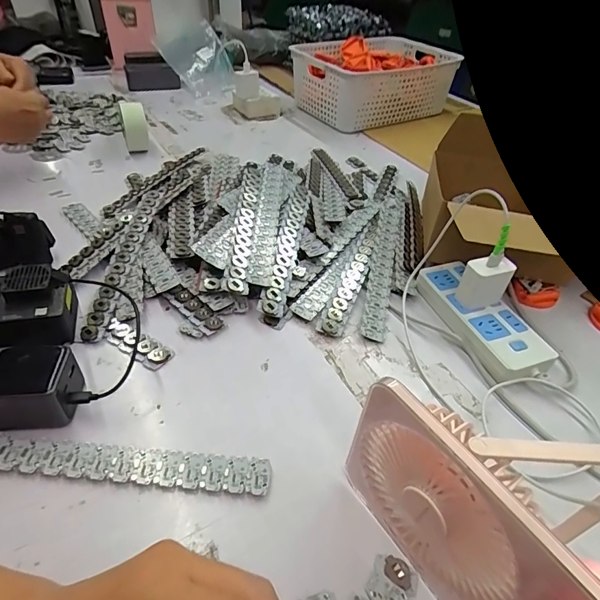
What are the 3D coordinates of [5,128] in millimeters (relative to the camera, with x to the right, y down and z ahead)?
(-448, -261, 626)

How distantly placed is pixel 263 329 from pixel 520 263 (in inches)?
13.19

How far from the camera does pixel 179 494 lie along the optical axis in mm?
324

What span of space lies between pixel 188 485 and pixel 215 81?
3.275 ft

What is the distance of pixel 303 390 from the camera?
402mm

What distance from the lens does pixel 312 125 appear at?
0.99m

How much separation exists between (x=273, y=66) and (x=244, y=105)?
36.7 centimetres

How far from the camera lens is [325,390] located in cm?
40.4

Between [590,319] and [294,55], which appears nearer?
[590,319]

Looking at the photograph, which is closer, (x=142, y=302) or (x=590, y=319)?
(x=142, y=302)

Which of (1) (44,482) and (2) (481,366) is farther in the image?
(2) (481,366)

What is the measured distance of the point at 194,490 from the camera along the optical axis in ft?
1.06

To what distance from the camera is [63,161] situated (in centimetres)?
72.7

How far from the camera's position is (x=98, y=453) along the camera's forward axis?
336 mm

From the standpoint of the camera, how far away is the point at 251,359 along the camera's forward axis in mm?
422

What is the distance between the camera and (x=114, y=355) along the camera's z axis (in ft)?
1.36

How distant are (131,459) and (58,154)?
649 millimetres

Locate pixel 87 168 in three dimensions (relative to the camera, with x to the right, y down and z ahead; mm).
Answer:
(-374, -232, 724)

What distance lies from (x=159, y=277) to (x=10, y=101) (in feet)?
1.34

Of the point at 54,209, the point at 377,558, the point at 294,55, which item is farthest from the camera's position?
the point at 294,55

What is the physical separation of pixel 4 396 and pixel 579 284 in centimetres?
64.6

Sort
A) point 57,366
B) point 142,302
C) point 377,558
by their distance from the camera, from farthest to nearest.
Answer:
1. point 142,302
2. point 57,366
3. point 377,558

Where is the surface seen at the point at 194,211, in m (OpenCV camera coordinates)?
(-0.147, -0.122, 0.573)
